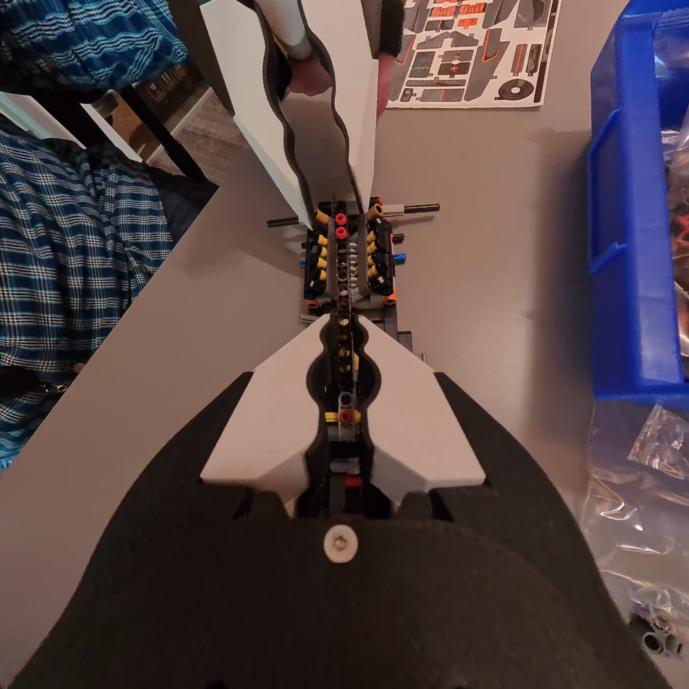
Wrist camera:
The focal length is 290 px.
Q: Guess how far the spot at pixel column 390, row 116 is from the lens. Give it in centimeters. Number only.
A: 23.9
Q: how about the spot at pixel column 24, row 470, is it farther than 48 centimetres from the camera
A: No
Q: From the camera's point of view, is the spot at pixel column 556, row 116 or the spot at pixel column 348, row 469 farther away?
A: spot at pixel column 556, row 116
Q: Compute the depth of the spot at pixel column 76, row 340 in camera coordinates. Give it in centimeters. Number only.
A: 26.8
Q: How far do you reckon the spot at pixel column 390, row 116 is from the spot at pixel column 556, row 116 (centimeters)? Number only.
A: 12.0
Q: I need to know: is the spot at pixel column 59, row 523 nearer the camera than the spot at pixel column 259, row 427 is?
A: No
